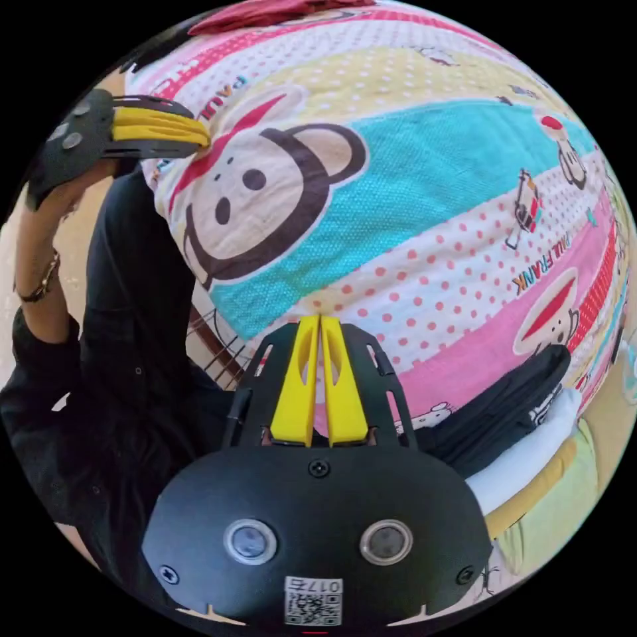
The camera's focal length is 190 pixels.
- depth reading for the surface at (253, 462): 45 millimeters
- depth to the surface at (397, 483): 39 millimeters
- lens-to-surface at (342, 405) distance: 69 millimeters
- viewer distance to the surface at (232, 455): 46 millimeters
